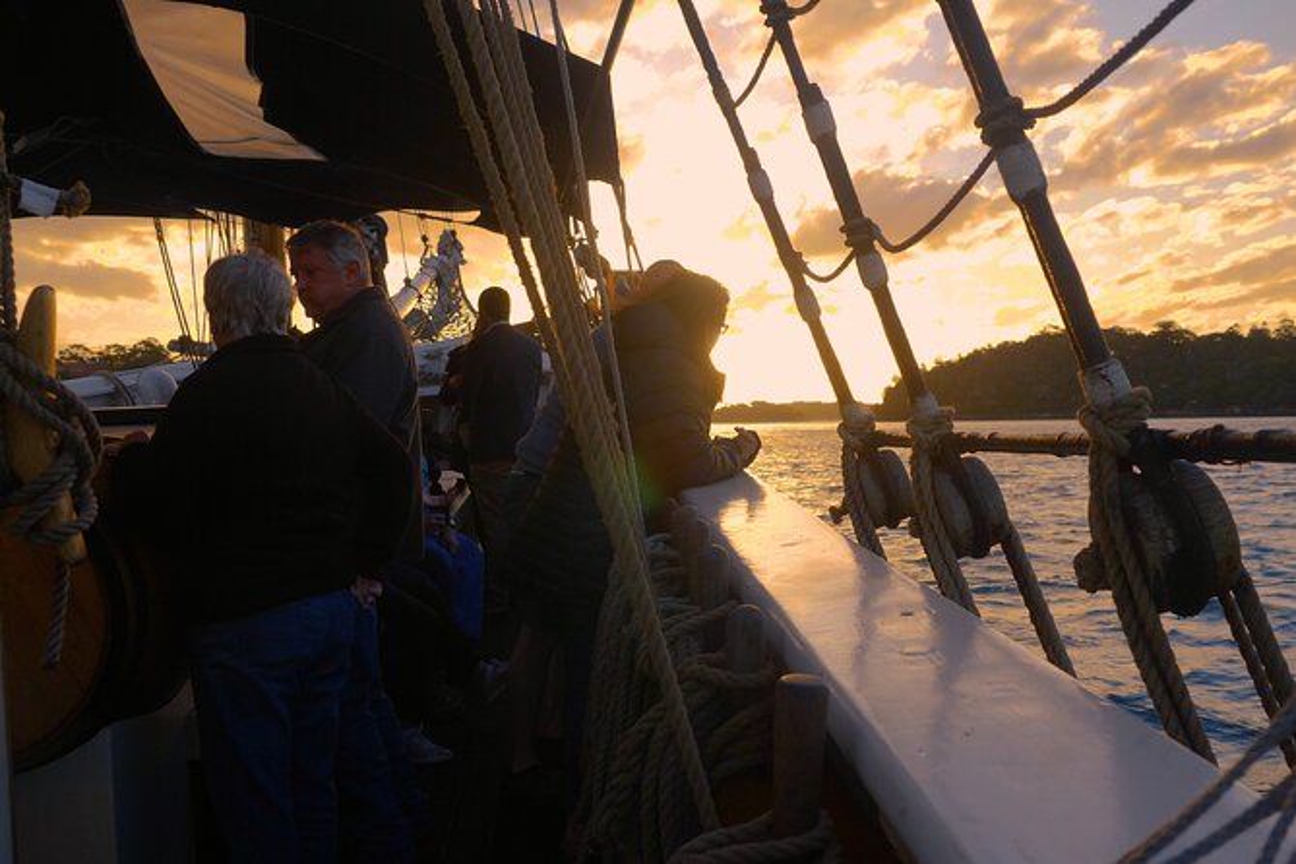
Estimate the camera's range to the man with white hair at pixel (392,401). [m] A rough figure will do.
2.8 m
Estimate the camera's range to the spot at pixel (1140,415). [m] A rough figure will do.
1.8 m
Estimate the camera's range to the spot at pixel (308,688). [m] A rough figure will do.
2.2 m
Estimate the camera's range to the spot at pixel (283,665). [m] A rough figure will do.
2.1 m
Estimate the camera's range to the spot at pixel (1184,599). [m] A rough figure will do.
1.8 m
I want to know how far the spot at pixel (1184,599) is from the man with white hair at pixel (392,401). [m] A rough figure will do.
1.8 m
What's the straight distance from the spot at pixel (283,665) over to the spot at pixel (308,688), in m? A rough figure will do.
0.1 m
